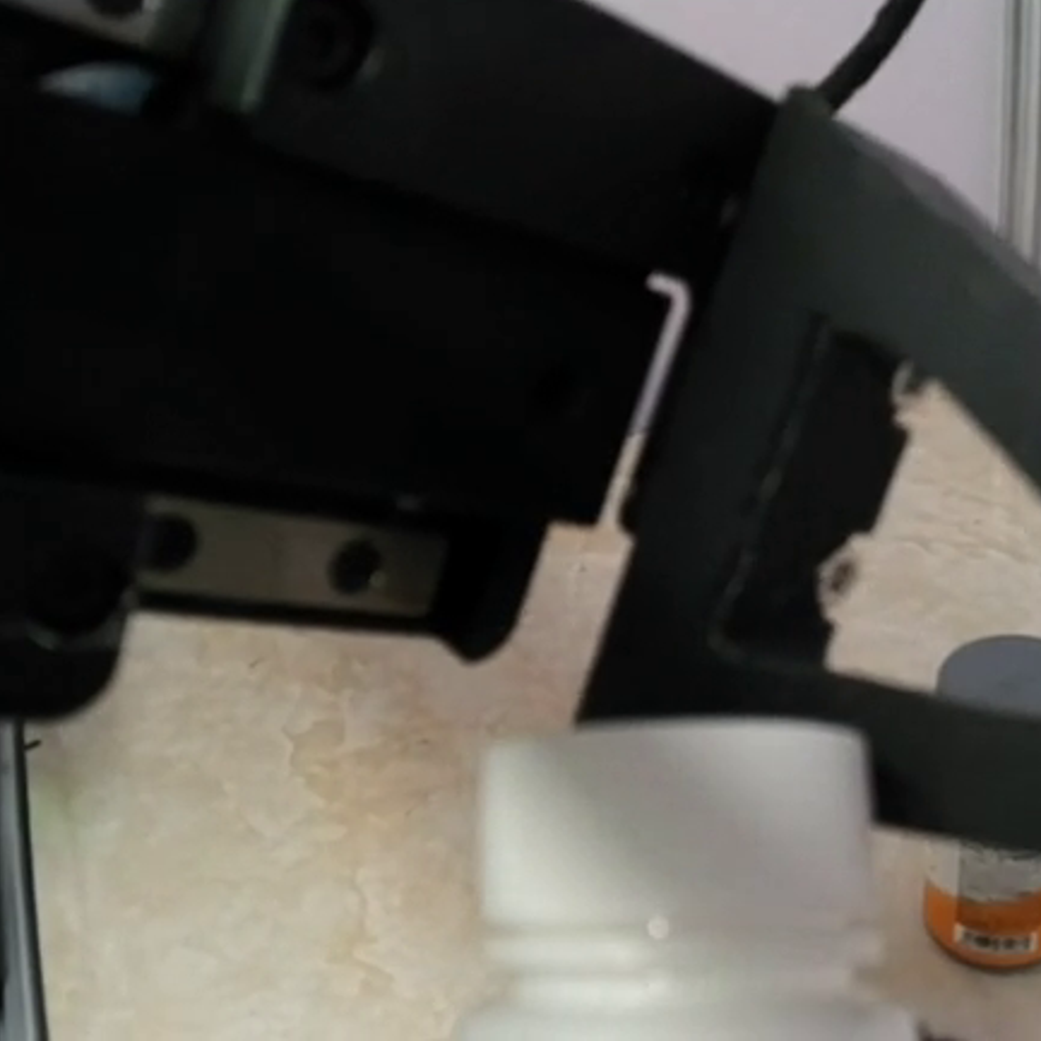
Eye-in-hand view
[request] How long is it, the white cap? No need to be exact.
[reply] I'd say 0.03 metres.
